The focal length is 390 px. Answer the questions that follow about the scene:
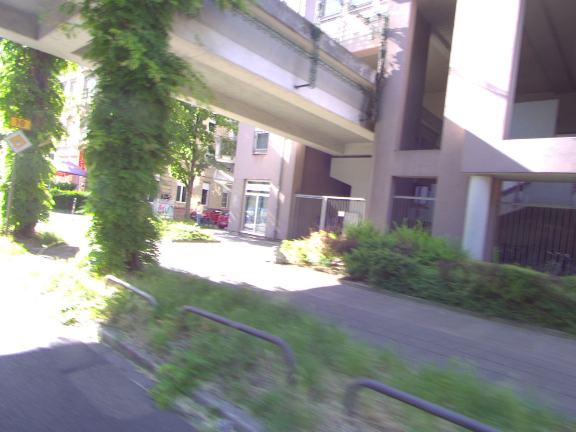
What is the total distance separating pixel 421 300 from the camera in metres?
6.97

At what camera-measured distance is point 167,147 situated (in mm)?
6771

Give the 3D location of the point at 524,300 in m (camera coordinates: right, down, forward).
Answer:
(3.73, 1.28, 5.88)

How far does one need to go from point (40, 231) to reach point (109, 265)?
6174 mm

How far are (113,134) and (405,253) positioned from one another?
6214 mm

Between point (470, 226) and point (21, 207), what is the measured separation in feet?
37.4

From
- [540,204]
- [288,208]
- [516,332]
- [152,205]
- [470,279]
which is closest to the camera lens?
[516,332]

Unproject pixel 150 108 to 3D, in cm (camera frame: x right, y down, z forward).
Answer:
(-217, -163, 636)

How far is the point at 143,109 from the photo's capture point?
249 inches

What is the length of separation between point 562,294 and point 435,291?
1944 mm

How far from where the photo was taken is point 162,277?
6251mm

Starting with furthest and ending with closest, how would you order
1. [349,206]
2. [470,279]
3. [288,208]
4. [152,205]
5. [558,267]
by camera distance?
[349,206], [288,208], [558,267], [470,279], [152,205]

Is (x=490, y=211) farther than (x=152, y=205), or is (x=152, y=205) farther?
(x=490, y=211)

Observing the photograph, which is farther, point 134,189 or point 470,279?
point 470,279

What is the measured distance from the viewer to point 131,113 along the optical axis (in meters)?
6.29

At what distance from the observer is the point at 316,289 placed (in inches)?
291

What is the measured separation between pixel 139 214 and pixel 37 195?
5.49 metres

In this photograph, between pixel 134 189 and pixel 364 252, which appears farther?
pixel 364 252

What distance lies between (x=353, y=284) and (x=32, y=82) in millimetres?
9032

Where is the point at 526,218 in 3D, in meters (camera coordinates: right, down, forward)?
(8.56, 0.10, 13.46)

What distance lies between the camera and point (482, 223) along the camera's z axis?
9.52 metres

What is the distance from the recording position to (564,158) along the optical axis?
8198mm

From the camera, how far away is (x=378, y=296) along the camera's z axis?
7276 mm
